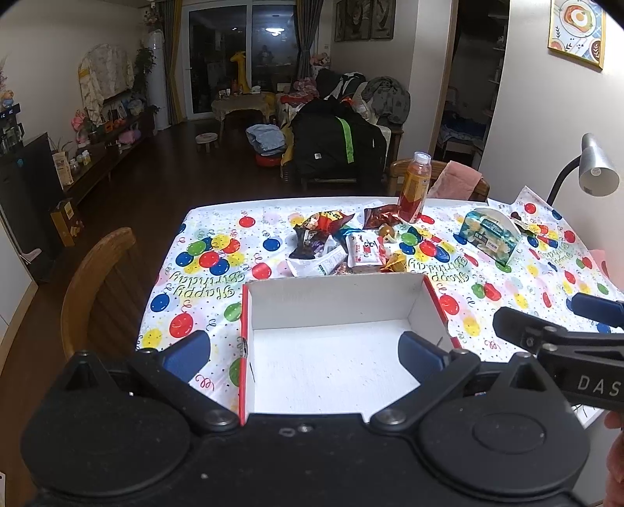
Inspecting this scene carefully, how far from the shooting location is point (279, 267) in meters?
0.59

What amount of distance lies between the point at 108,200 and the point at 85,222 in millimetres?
368

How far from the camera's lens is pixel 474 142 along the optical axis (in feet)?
9.62

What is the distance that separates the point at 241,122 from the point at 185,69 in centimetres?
202.5

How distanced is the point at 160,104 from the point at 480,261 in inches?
192.94

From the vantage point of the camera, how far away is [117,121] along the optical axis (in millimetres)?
2765

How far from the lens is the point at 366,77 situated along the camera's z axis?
8.811 feet

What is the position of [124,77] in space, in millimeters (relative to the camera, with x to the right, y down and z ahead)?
(-2505, -2584, 2772)

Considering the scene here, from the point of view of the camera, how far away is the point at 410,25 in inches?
62.86

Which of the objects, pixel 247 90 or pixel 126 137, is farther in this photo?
pixel 247 90

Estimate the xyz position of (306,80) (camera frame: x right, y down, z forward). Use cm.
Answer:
(-0.1, -299.2, 402.7)

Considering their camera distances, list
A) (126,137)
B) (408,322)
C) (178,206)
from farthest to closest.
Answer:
(126,137) > (178,206) > (408,322)

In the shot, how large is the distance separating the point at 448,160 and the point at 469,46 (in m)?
1.99

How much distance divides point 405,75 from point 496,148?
4.068ft

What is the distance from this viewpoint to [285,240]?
0.66 m

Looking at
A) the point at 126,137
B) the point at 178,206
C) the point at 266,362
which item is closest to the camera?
the point at 266,362

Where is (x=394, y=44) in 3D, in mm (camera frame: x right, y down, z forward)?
(773, -1946, 1929)

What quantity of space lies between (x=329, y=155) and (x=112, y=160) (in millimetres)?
2431

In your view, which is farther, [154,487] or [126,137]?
[126,137]

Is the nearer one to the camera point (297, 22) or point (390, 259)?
point (390, 259)

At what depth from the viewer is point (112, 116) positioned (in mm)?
2798

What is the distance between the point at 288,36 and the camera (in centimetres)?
370.9

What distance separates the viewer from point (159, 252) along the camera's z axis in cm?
172.2
